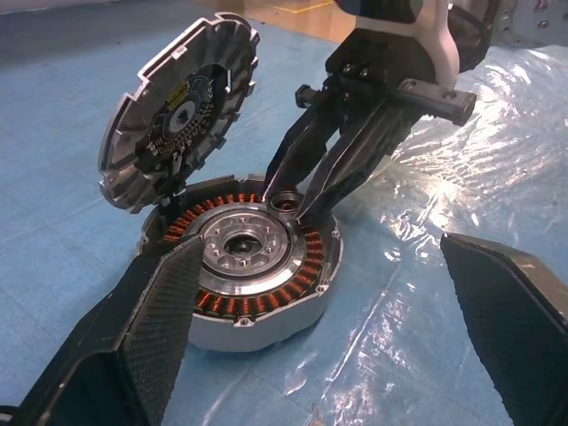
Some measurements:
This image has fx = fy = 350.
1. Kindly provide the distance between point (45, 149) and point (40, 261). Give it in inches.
Around 4.9 in.
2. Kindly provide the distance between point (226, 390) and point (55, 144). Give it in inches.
Around 9.5 in.
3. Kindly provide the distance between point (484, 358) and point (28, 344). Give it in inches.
Around 6.9 in.
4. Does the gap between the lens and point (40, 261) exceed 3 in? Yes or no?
Yes.
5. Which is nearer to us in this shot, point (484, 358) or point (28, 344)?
Point (484, 358).
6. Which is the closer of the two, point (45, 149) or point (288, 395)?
Point (288, 395).
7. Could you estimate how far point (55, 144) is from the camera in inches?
Around 10.7 in.
